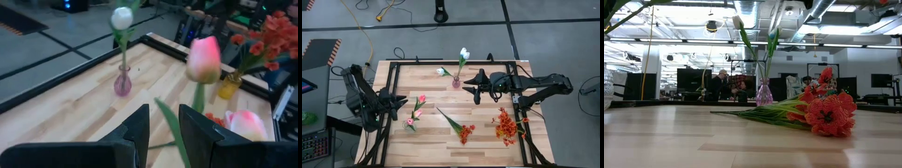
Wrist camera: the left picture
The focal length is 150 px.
| the pink tulips at pixel (204, 59) sideways distance from gripper (cm; use signs: + is right) | +4.1 |
| the pink tulips at pixel (204, 59) forward distance from tips along the gripper's axis (cm) | 4.8 |
